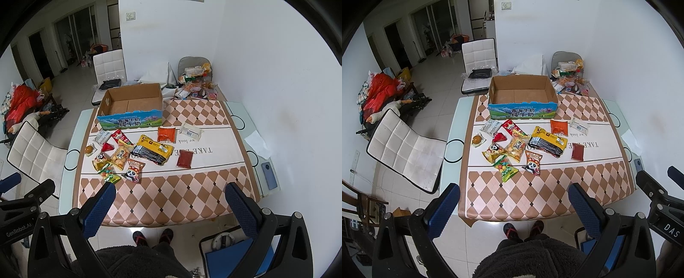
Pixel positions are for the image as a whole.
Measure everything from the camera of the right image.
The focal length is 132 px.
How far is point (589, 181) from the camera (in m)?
0.50
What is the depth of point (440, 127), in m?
1.49
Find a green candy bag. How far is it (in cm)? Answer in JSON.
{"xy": [505, 168], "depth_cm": 53.3}
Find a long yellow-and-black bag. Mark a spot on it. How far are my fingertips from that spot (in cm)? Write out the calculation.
Where the fingertips would meet: pixel (514, 179), depth ≈ 13.1 cm
Long yellow-and-black bag: pixel (548, 142), depth ≈ 57.1 cm
Forward = object depth - fingertip depth = 57.1 - 13.1 = 44.0 cm
Right of the fingertips ≈ 15.3 cm
Down from the fingertips ≈ -4.7 cm
Straight-line distance = √(forward² + right² + down²) = √(44.0² + 15.3² + (-4.7)²) = 46.8 cm
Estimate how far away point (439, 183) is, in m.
0.79
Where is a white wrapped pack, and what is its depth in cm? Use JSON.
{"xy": [579, 126], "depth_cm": 63.6}
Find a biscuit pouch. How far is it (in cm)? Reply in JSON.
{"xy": [516, 146], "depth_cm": 57.9}
